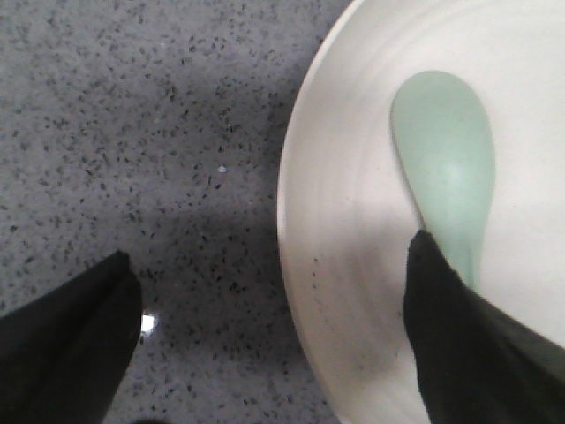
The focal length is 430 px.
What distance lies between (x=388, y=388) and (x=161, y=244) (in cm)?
9.8

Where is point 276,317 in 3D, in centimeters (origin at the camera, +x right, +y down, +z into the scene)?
(-0.2, 4.8, 16.6)

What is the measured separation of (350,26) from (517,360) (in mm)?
113

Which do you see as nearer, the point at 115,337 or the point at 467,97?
the point at 115,337

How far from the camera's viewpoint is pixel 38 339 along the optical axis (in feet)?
0.226

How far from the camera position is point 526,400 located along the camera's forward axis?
66mm

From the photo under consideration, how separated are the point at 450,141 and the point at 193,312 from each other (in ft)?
0.376

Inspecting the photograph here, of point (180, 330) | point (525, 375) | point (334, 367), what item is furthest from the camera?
point (180, 330)

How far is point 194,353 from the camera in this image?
0.535 ft

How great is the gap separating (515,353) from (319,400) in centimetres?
10.8

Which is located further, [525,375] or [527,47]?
[527,47]

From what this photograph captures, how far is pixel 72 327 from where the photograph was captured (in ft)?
0.254

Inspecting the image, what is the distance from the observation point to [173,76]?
0.172m

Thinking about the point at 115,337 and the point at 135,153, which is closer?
the point at 115,337

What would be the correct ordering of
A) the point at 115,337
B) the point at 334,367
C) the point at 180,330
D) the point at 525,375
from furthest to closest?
1. the point at 180,330
2. the point at 334,367
3. the point at 115,337
4. the point at 525,375

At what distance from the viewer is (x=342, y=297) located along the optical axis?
0.518ft

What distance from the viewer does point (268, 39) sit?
0.176 meters

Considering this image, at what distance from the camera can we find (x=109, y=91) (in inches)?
6.69

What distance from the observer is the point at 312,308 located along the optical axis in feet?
0.482

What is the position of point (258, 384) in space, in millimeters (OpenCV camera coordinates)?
(-9, 72, 163)

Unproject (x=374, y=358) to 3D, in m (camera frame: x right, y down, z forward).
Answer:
(0.033, 0.059, 0.156)

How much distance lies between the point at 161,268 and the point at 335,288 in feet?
0.215

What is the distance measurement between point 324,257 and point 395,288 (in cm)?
3.3
